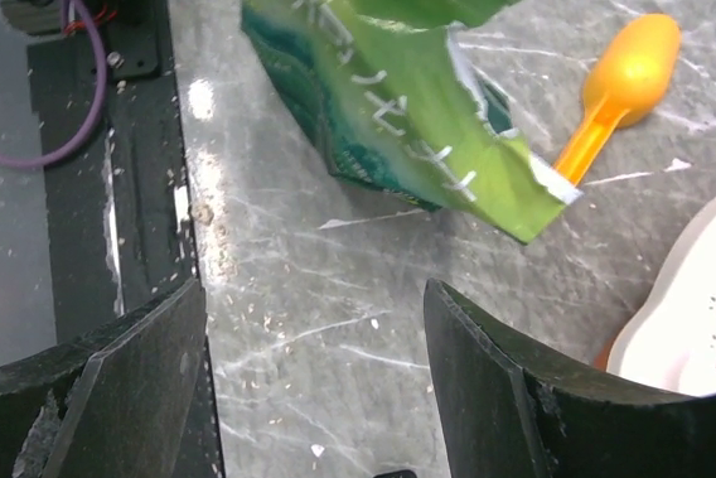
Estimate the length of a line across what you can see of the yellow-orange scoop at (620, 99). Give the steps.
True size: about 5.5 cm
Edges: (588, 77), (644, 116)
Apparent size = sqrt((644 - 588)^2 + (116 - 77)^2) = 68 px
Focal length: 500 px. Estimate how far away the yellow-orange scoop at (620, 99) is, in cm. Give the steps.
Distance = focal length * true size / apparent size = 500 * 5.5 / 68 = 40.4 cm
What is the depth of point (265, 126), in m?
0.428
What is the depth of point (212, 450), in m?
0.380
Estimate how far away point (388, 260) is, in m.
0.407
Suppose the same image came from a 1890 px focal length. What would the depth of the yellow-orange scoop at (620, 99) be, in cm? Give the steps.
Distance = focal length * true size / apparent size = 1890 * 5.5 / 68 = 152.9 cm
